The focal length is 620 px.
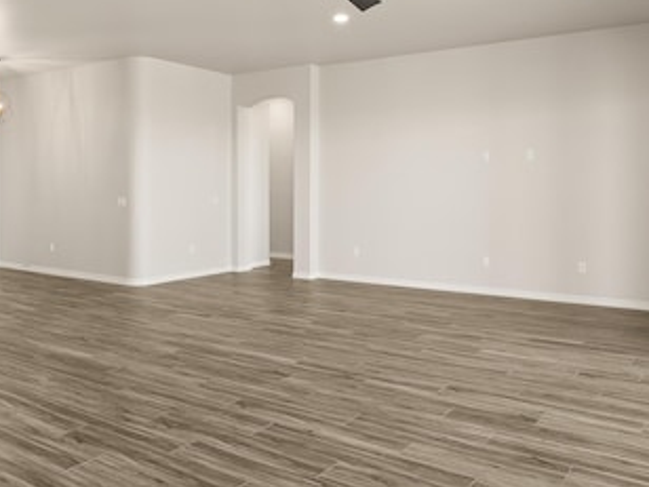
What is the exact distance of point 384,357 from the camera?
4993mm

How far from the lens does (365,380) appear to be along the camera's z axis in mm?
4400

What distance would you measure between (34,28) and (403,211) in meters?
5.03

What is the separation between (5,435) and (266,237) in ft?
23.2

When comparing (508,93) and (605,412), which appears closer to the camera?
(605,412)

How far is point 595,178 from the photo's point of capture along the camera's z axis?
708cm

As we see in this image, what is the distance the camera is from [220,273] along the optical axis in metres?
9.39

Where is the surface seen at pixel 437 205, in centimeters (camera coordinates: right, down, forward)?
(144, -52, 806)

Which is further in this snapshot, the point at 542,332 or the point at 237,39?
the point at 237,39

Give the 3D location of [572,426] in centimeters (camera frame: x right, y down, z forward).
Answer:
(137, 100, 365)

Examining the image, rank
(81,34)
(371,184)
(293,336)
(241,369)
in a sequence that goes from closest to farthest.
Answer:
(241,369), (293,336), (81,34), (371,184)

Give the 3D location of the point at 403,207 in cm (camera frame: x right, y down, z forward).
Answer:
(104, -51, 832)

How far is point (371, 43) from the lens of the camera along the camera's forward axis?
7.37m

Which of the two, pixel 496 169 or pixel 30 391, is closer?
pixel 30 391

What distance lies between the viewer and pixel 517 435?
3509 mm

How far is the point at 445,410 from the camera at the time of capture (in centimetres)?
387

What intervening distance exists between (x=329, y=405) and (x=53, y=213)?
688cm

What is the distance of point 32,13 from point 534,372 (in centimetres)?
561

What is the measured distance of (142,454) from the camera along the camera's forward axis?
315cm

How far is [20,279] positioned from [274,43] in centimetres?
499

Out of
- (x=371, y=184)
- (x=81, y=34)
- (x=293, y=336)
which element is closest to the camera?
(x=293, y=336)

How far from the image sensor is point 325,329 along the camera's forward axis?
19.3 feet

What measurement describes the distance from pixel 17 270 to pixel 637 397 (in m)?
8.70
